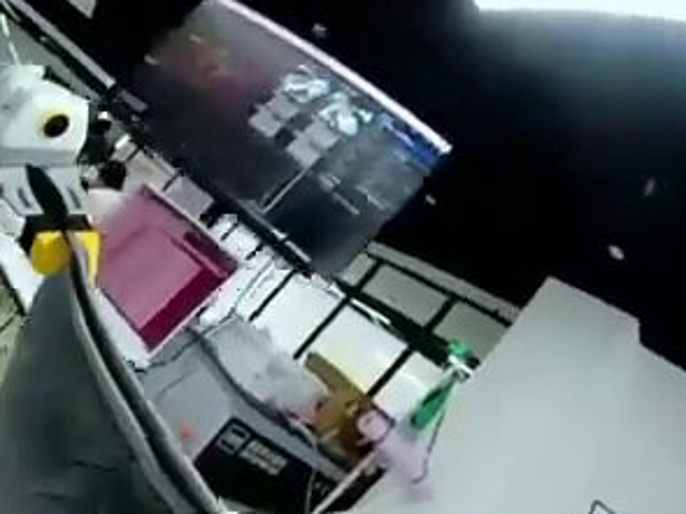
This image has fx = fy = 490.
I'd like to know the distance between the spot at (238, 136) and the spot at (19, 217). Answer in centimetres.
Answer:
roughly 57.6 cm
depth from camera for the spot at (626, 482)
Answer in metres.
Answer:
Approximately 2.125 m.
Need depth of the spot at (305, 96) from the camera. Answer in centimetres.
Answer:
About 86.6 cm.
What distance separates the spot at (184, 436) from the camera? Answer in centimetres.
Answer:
I'd say 216.7 cm.
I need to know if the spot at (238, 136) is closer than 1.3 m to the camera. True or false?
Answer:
True
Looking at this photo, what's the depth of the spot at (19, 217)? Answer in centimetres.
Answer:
30.5 cm.
